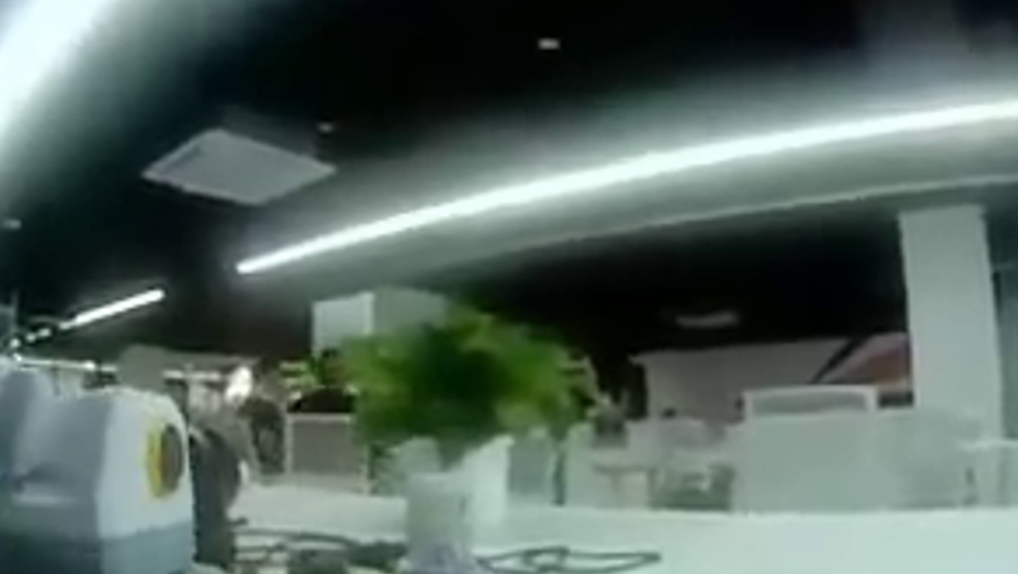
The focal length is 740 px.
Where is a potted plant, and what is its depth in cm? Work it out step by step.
Position in the image: (449, 383)
Edges: (387, 456), (576, 365)
Apparent size = sqrt((576 - 387)^2 + (456 - 365)^2) = 210 px
Real size: about 28.6 cm
Distance from the camera = focal length * real size / apparent size = 740 * 28.6 / 210 = 100.8 cm
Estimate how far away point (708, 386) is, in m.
5.088
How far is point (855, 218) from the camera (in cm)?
490.7
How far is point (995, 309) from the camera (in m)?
4.652
